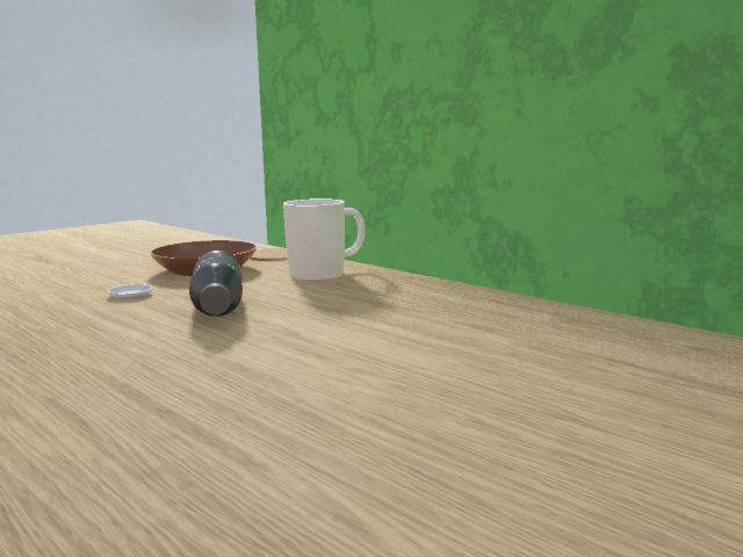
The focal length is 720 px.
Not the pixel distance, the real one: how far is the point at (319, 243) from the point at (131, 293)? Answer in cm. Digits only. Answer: 23.7
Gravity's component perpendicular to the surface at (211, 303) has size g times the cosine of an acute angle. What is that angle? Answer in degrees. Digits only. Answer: 90
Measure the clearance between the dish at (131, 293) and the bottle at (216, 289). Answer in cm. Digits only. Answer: 6.1
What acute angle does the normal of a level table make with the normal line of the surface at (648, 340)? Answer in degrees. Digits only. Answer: 0
